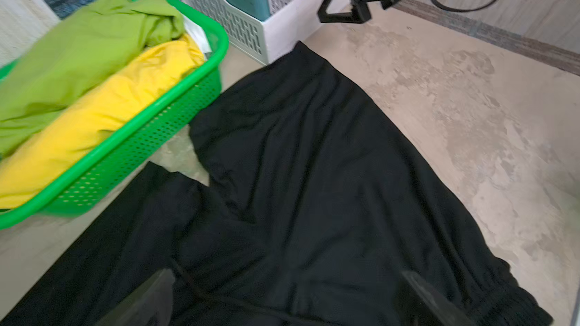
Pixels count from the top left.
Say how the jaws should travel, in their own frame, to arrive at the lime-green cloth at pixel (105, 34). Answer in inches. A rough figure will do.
10in left, 3in up, 11in forward
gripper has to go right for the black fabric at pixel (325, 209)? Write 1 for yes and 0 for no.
1
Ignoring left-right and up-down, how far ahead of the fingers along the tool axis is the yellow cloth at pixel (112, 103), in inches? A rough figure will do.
9in
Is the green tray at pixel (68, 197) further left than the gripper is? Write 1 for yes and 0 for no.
1
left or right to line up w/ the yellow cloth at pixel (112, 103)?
left
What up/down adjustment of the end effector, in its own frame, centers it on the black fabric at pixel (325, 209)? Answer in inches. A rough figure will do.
5in down
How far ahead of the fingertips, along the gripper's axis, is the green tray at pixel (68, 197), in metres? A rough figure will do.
0.17m
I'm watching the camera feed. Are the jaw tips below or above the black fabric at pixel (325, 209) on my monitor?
below
